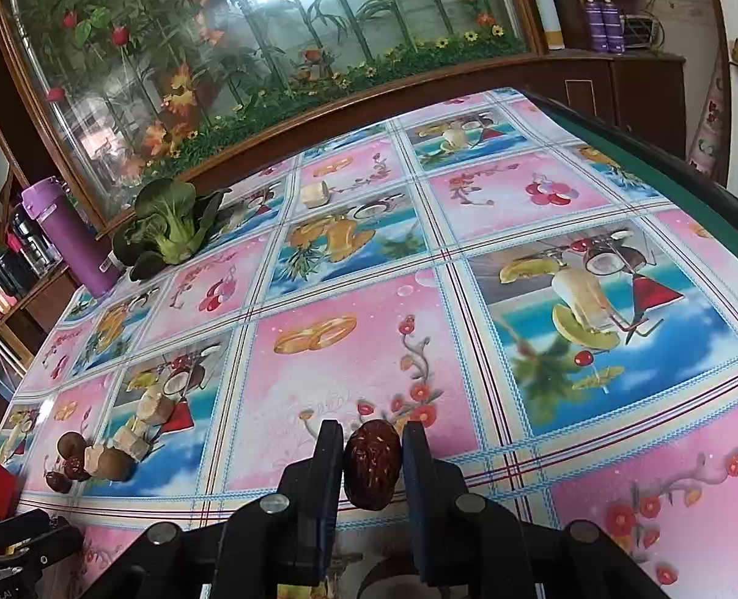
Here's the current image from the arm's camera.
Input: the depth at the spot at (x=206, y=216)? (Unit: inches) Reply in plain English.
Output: In camera coordinates, the spot at (x=206, y=216) has a depth of 17.2 in.
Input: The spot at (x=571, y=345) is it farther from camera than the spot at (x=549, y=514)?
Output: Yes
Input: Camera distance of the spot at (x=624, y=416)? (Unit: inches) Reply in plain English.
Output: The spot at (x=624, y=416) lies at roughly 4.7 in from the camera.
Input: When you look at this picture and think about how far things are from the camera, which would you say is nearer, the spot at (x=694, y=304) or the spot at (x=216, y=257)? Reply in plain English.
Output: Between the spot at (x=694, y=304) and the spot at (x=216, y=257), the one that comes first in depth is the spot at (x=694, y=304).
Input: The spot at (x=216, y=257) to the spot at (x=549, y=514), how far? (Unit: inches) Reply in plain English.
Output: The real-world distance between the spot at (x=216, y=257) and the spot at (x=549, y=514) is approximately 14.9 in.
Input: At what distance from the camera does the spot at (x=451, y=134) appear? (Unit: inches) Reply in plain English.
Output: In this image, the depth of the spot at (x=451, y=134) is roughly 16.2 in.
